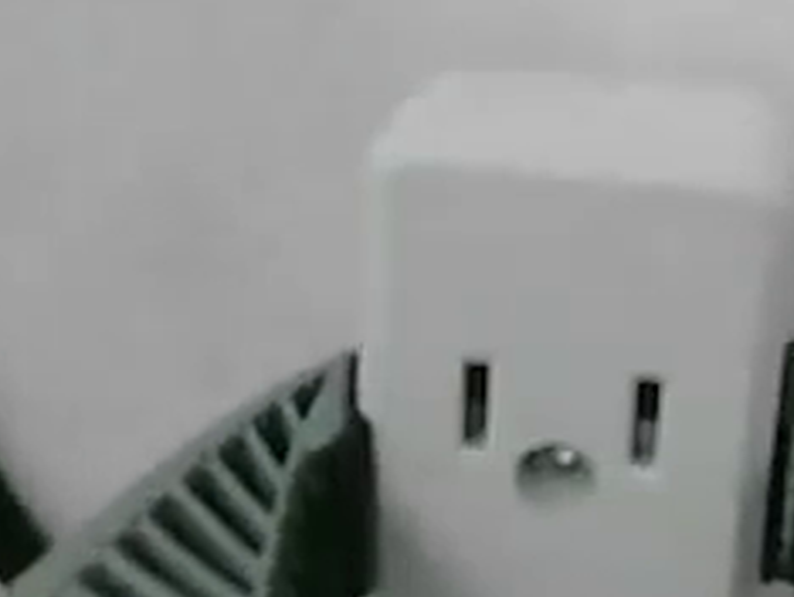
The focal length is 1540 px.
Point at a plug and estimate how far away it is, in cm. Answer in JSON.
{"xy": [578, 235], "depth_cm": 10.7}
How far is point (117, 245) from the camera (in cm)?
12.6
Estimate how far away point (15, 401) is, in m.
0.133
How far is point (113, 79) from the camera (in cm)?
12.0
